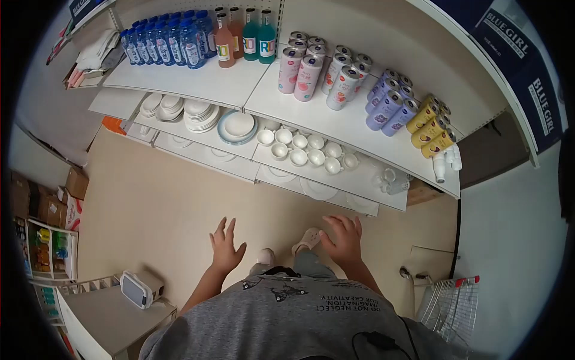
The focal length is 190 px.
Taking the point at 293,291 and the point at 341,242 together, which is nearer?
the point at 293,291

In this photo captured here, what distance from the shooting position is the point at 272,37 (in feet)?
1.54

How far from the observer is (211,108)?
2.700 ft

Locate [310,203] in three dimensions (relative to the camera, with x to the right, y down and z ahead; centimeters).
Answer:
(12.7, 18.6, 125.2)

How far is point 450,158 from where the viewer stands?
553mm

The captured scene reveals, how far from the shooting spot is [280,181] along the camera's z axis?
1.20 meters

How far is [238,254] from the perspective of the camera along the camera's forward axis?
0.43m

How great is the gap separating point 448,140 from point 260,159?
2.623ft

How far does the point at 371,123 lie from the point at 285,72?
30.5 centimetres

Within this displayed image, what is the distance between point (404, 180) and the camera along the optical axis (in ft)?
2.67

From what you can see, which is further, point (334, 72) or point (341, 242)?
point (334, 72)

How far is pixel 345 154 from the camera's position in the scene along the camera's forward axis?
89.1cm

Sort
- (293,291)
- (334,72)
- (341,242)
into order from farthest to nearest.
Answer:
(334,72)
(341,242)
(293,291)

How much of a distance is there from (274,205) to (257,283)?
103.0 cm

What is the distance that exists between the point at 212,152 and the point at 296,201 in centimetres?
64.5

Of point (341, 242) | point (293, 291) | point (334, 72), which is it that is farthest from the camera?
point (334, 72)

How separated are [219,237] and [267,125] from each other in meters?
0.62

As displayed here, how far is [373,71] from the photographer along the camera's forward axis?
1.703 ft

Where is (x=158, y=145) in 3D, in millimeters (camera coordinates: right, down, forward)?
(-1017, -237, 1130)

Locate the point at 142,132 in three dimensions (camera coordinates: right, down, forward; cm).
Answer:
(-124.2, -36.2, 113.0)

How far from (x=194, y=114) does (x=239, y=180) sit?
1.850ft

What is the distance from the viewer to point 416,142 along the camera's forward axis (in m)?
0.54
